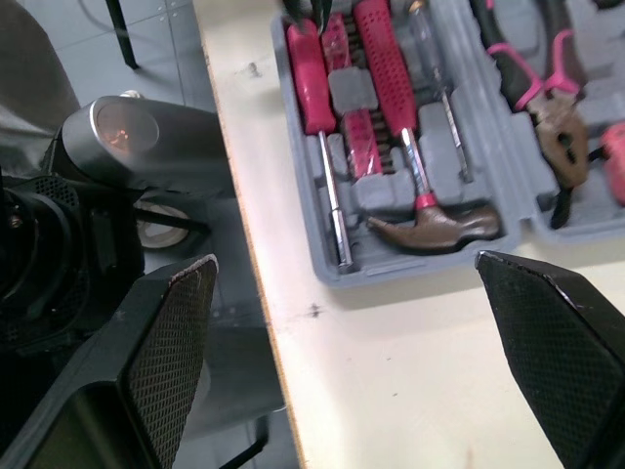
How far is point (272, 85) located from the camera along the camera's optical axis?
27.3 centimetres

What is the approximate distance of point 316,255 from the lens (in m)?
0.226

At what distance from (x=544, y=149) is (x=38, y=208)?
31.1cm

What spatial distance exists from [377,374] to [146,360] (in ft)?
0.586

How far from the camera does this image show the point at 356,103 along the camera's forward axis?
24.7cm

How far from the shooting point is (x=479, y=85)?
0.242m

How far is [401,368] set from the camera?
0.714 feet

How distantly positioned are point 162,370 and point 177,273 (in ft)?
0.067

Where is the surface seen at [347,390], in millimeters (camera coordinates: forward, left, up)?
(219, -19, -89)

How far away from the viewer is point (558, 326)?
0.230 ft

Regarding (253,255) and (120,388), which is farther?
(253,255)

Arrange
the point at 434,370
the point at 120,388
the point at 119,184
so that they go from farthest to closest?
1. the point at 119,184
2. the point at 434,370
3. the point at 120,388

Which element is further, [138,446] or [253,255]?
[253,255]

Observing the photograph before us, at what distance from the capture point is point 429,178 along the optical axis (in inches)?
9.10

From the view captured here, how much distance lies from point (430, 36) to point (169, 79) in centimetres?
103.4

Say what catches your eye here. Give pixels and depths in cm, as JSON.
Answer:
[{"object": "hammer", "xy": [430, 225], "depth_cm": 22.0}, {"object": "red-handled screwdriver", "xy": [311, 68], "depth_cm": 25.6}]

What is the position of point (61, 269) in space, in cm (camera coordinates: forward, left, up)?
(23.9, 16.1, -2.1)

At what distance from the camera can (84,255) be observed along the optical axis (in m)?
0.258
